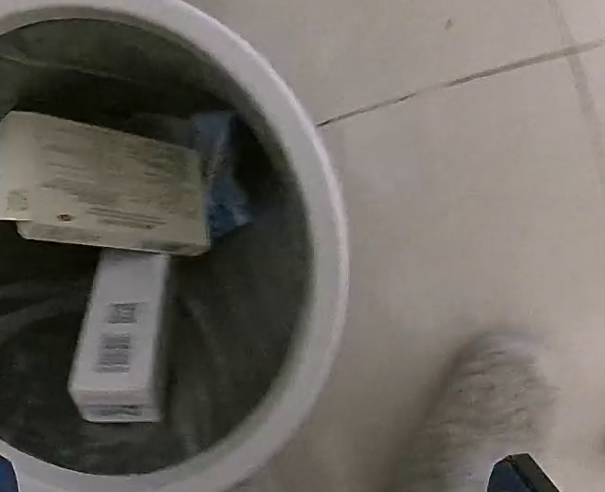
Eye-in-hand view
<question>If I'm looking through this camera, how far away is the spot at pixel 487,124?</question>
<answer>approx. 46.4 cm</answer>
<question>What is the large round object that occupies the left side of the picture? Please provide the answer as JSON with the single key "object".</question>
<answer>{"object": "trash bin"}</answer>
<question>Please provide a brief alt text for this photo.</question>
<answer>A view from above of a round bin with a pale rim holding discarded boxes, standing on a light tiled floor.</answer>
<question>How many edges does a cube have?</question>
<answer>A cube has twelve edges.</answer>
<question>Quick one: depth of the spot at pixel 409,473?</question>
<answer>approx. 48.7 cm</answer>
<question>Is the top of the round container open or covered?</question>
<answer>The top of the container is open, so its contents are visible.</answer>
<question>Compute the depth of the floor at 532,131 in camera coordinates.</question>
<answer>approx. 46.3 cm</answer>
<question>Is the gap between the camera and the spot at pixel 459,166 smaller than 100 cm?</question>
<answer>yes</answer>
